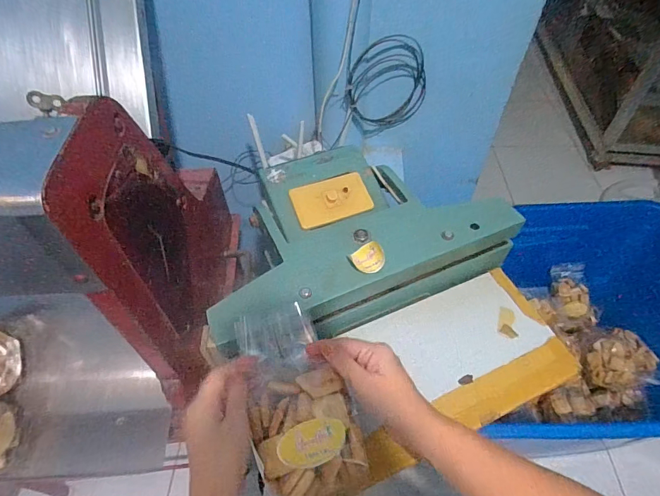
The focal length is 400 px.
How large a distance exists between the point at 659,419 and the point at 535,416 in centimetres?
40.1

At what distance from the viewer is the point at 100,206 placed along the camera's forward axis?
0.404 m

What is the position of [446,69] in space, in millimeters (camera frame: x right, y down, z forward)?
(255, -389, 873)

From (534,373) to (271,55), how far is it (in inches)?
30.97

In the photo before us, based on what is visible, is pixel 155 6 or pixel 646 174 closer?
pixel 155 6

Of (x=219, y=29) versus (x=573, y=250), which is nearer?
(x=219, y=29)

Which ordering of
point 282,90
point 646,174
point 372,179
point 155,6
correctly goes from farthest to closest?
1. point 646,174
2. point 282,90
3. point 155,6
4. point 372,179

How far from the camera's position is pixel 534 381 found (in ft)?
1.673

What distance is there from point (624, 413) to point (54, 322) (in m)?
1.277

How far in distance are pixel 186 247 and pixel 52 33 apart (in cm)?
37.6

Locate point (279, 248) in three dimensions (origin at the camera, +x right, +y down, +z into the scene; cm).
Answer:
(-6.8, 0.1, 54.4)

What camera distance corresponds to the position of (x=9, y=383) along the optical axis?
62.0 centimetres

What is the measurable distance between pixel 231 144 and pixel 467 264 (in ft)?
2.282

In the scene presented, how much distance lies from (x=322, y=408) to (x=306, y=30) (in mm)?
743

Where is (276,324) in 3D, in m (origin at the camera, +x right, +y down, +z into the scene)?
(-0.060, 0.086, 0.449)

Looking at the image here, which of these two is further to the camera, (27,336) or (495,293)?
(27,336)

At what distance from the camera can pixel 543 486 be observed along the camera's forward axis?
0.327 m

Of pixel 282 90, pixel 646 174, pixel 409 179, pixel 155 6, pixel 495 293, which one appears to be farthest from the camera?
pixel 646 174

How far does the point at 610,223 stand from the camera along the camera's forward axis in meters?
1.118

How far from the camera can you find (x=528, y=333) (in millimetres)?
543

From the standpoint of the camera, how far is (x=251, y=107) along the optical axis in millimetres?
961

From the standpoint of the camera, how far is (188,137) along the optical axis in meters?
1.008

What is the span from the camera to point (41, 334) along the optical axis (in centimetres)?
68.3
